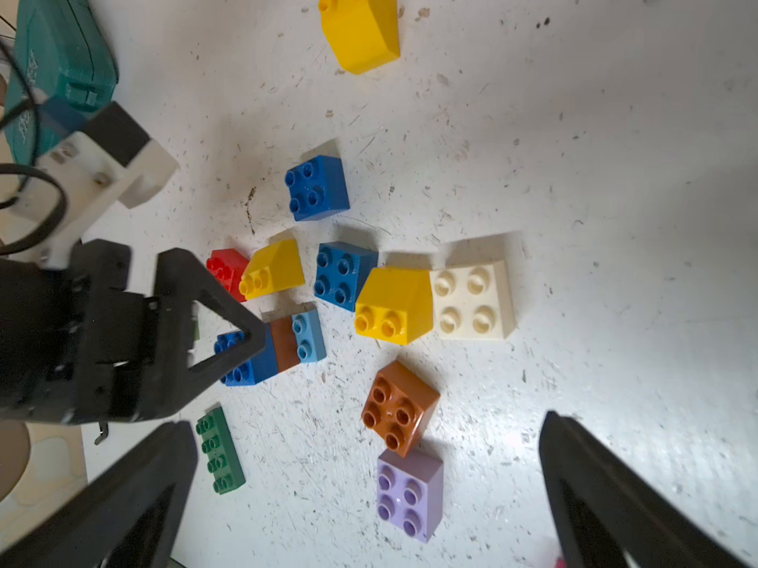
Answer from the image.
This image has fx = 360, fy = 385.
How big is the sideways gap from the hand to the white lego brick, and which way, in centimeters? Positive means right.
=> 5
The white lego brick — how far ahead of the fingertips along the approach axis, in centimeters?
=> 7
